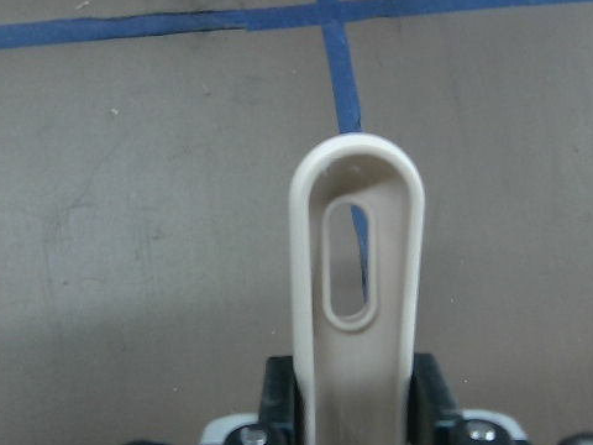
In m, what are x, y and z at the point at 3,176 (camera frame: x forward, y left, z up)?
(0.234, 0.117, 0.018)

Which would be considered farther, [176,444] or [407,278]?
[176,444]

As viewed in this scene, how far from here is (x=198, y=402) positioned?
0.229 metres

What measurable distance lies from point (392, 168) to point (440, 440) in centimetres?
6.1

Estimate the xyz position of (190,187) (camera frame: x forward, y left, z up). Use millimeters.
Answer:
(240, 43, 14)

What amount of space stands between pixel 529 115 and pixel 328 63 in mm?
93

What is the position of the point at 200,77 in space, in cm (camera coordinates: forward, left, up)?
(24.6, 4.0, 6.1)

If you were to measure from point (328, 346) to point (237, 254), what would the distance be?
3.62 inches

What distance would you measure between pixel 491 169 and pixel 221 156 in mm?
117

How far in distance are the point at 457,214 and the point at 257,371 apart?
108 millimetres

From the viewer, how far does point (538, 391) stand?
24.2 cm

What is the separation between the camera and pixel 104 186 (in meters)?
0.237

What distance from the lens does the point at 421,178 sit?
0.249 m

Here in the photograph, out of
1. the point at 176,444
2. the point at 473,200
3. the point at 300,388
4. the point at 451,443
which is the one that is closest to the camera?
the point at 451,443

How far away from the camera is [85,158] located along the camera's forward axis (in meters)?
0.238

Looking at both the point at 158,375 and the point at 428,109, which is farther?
the point at 428,109

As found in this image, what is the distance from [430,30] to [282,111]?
0.077 meters

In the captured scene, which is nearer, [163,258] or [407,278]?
[407,278]

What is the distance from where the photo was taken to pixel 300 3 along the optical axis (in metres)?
0.255

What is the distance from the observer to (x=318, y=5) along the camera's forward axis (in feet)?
0.838

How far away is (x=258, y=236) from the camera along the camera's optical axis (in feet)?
0.787

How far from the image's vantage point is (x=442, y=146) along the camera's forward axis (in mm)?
252

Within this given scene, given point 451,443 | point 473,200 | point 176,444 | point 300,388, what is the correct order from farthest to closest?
1. point 473,200
2. point 176,444
3. point 300,388
4. point 451,443
